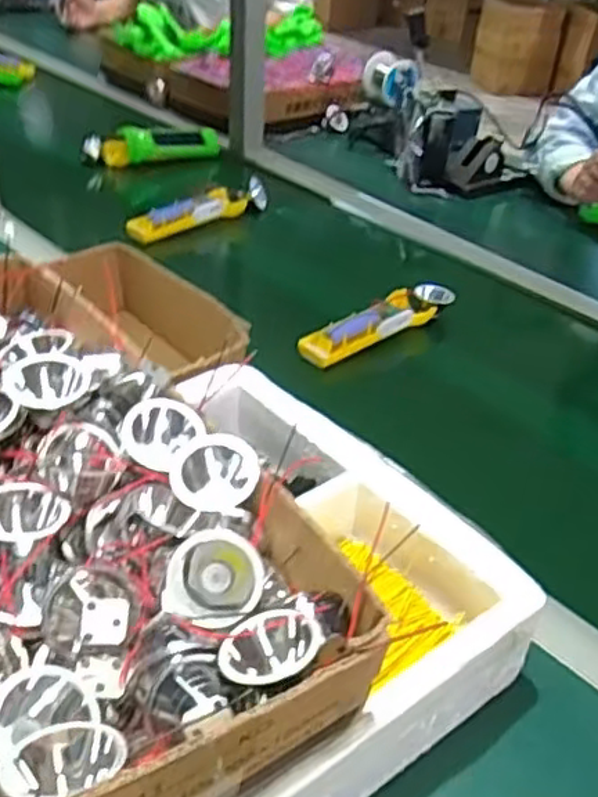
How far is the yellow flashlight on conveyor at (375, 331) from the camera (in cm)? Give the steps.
Endpoints: (300, 356), (450, 290)
True span ≈ 17.8 cm
Apparent span = √((450 − 300)² + (356 − 290)²) = 164 px
Focal length ≈ 800 px
Distance = focal length × true span ÷ apparent span = 800 × 17.8 ÷ 164 = 86.8 cm
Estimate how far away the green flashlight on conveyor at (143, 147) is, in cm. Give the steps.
Endpoints: (82, 151), (218, 136)
True span ≈ 21.2 cm
Apparent span = √((218 − 82)² + (151 − 136)²) = 137 px
Distance = focal length × true span ÷ apparent span = 800 × 21.2 ÷ 137 = 123.8 cm
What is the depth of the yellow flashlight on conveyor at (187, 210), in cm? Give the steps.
Endpoints: (125, 233), (265, 191)
True span ≈ 19.5 cm
Apparent span = √((265 − 125)² + (233 − 191)²) = 146 px
Distance = focal length × true span ÷ apparent span = 800 × 19.5 ÷ 146 = 106.8 cm
